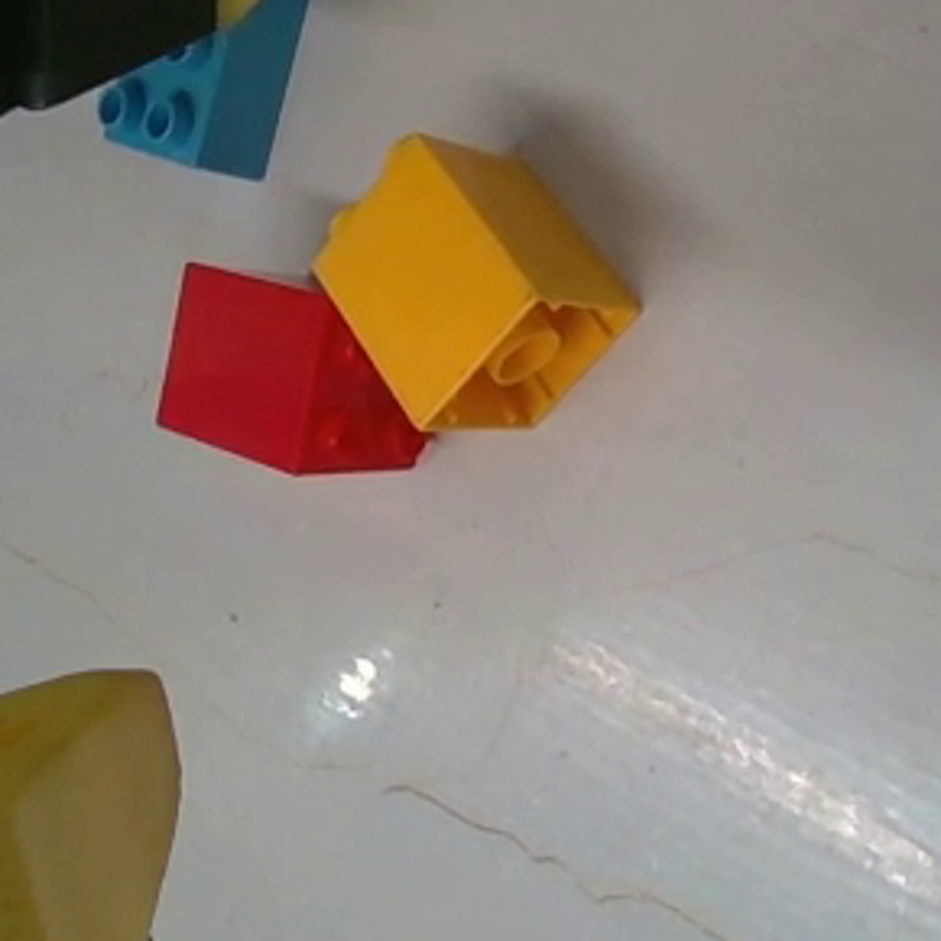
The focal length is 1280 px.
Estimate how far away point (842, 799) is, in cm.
19.4
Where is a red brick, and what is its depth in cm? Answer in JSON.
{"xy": [264, 368], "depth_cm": 22.4}
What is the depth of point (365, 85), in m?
0.26
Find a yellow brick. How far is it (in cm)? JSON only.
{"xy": [478, 283], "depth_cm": 20.0}
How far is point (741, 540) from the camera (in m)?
0.21
